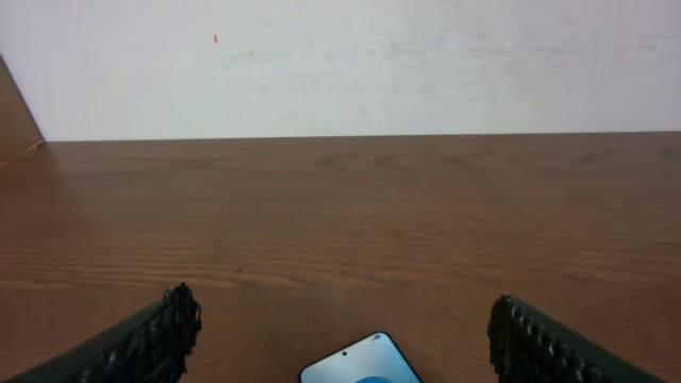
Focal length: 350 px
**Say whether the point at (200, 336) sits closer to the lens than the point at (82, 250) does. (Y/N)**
Y

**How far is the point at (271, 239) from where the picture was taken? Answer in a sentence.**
The distance between the lens and the point at (271, 239) is 380 millimeters.

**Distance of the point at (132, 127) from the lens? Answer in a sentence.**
The point at (132, 127) sits 602 millimeters from the camera.

